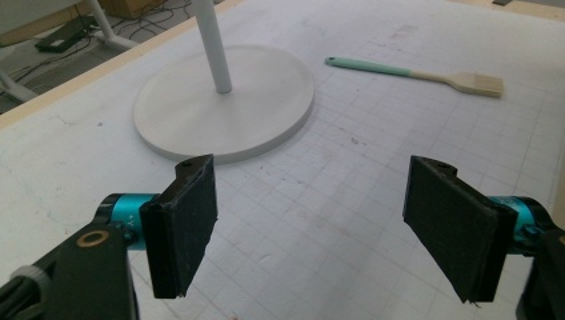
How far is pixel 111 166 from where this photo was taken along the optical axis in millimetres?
284

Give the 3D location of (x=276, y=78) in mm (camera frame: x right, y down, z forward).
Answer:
(-8, -97, 344)

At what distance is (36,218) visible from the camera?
0.819 feet

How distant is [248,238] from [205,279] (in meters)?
0.042

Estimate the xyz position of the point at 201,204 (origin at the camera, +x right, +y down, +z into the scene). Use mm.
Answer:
(-25, 14, 91)

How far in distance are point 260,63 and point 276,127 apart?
120mm

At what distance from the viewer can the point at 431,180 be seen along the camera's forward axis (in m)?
0.090

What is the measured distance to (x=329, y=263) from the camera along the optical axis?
208mm

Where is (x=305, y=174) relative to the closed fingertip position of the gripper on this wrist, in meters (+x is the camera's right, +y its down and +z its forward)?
(0.011, 0.006, 0.148)

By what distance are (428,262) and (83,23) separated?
235.2 centimetres

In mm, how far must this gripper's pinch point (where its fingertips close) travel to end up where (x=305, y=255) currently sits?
118

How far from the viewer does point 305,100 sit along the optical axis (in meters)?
0.313

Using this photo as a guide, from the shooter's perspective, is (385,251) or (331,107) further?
(331,107)

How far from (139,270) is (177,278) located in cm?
17.0

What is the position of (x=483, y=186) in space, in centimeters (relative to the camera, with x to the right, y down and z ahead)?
(16.9, 2.2, 24.2)

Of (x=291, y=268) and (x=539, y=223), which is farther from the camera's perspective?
(x=291, y=268)

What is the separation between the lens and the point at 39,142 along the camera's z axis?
0.315 m

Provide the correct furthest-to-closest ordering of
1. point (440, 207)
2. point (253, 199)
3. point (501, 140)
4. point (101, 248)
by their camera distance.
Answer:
point (501, 140), point (253, 199), point (440, 207), point (101, 248)

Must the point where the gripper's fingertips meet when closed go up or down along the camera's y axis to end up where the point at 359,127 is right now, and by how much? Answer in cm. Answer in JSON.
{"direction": "up", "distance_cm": 4.0}

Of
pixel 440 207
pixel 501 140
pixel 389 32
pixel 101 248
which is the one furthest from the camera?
pixel 389 32

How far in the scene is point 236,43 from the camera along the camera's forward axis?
427mm

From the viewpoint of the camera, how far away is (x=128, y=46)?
1.582 meters

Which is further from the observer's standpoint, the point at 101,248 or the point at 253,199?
the point at 253,199

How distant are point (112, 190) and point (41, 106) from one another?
0.200 metres

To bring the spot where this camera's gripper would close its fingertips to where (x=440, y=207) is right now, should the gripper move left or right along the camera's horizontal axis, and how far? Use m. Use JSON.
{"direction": "right", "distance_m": 0.037}

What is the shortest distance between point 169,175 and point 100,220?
0.202 meters

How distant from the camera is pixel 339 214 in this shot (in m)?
0.234
